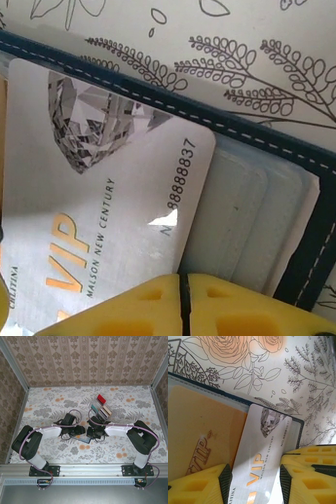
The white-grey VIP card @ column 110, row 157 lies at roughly 88 millimetres from the camera.
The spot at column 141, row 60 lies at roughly 89 millimetres from the camera.
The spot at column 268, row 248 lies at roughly 85 millimetres from the camera.
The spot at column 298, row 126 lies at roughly 76 millimetres from the camera.
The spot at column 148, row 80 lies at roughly 90 millimetres from the camera.
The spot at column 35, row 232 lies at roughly 109 millimetres from the camera.
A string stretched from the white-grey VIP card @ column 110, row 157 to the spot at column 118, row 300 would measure 31 millimetres.
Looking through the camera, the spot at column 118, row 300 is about 78 millimetres away.
